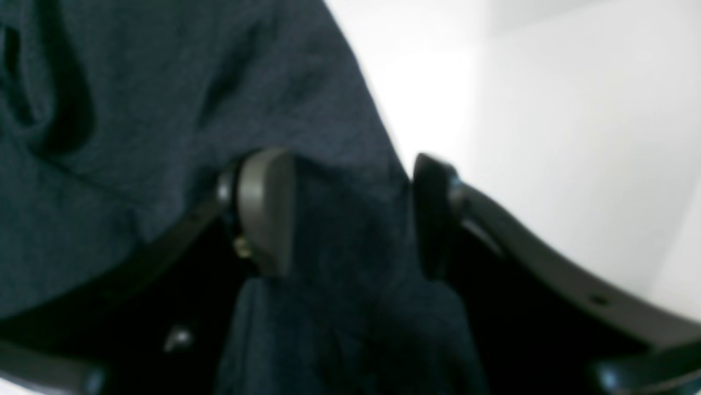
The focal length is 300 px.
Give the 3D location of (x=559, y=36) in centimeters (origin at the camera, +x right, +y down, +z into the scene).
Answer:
(8.4, -6.5, 12.0)

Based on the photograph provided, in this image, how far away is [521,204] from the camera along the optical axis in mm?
122

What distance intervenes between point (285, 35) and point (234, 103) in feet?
0.11

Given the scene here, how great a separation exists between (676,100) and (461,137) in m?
0.09

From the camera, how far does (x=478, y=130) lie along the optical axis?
0.12 m

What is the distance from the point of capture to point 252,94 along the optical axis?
117 millimetres

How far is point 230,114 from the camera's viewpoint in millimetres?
117

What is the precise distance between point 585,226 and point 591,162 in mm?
26

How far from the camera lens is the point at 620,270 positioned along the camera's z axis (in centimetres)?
12.3

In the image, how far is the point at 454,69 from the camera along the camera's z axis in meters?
0.12

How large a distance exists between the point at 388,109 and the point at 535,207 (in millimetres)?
72

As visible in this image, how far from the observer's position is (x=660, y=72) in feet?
0.40

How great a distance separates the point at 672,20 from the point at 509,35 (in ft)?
0.23

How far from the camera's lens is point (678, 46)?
0.12 meters

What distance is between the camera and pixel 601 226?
123mm

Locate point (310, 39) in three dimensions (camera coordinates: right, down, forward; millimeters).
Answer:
(-16, -60, 114)

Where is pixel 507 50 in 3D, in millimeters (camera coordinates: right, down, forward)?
(63, -59, 120)
